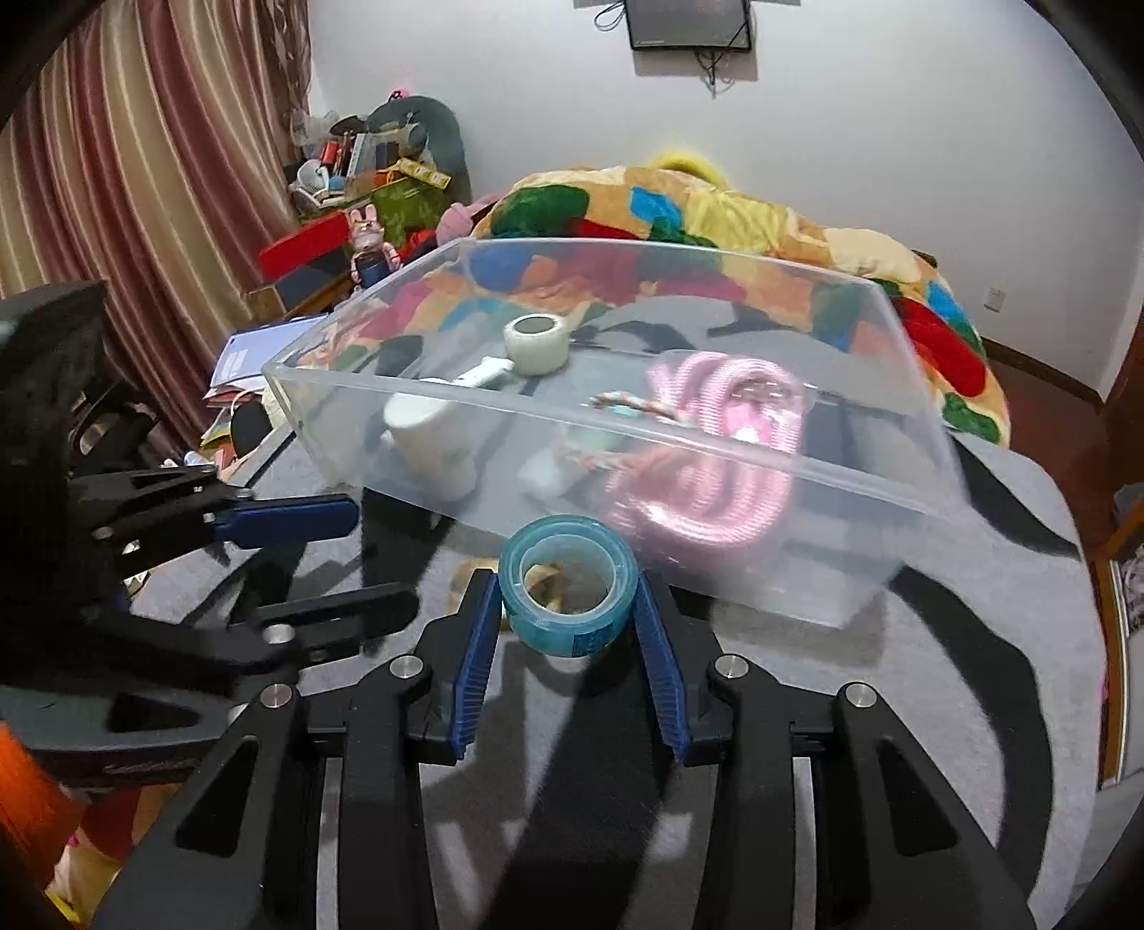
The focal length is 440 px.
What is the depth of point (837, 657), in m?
0.12
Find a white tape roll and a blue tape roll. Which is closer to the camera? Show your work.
White tape roll: pixel (538, 340), depth ≈ 23.9 cm
Blue tape roll: pixel (578, 544), depth ≈ 12.6 cm
Compare the depths: 12.6 < 23.9
Closer: blue tape roll
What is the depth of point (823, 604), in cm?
12.5
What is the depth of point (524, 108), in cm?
123.8
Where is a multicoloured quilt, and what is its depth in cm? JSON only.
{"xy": [653, 204], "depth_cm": 62.2}
